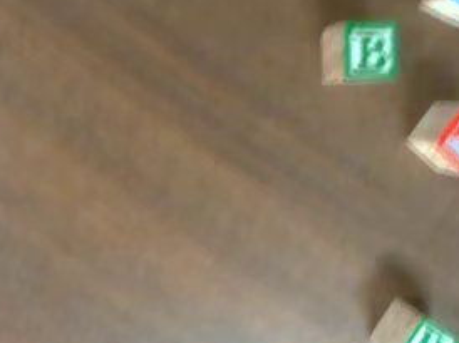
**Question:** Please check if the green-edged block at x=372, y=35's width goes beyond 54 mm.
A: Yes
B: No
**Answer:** B

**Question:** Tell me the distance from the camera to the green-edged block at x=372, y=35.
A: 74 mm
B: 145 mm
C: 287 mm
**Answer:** C

